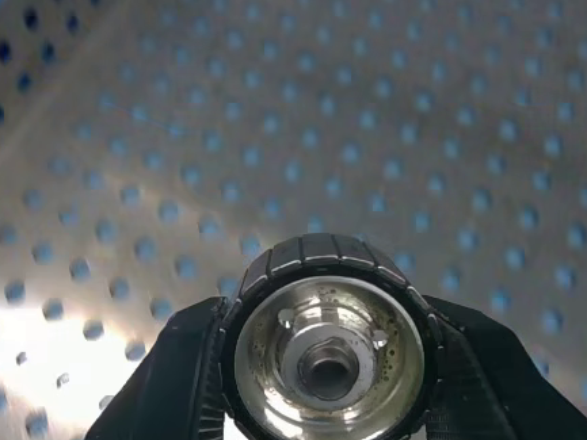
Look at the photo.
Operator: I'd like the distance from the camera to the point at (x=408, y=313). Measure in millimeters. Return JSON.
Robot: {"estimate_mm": 84}
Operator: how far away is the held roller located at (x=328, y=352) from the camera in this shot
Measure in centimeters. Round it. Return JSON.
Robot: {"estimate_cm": 8}
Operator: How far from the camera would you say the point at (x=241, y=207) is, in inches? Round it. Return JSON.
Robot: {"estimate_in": 8}
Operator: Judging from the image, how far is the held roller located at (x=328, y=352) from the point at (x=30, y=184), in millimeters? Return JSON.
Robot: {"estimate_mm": 174}
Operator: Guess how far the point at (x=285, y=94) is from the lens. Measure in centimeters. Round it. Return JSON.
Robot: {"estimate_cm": 24}
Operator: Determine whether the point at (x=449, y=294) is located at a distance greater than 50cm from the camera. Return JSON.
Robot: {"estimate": false}
